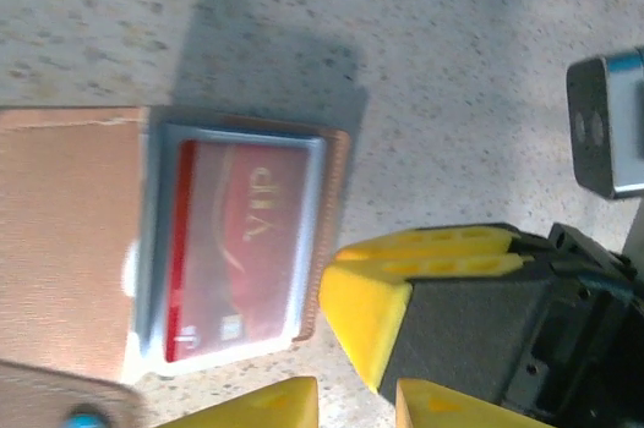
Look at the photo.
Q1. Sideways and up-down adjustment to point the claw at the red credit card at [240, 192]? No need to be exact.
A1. 4 cm left, 0 cm up.

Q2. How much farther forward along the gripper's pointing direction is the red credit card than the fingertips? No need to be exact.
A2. Roughly 10 cm.

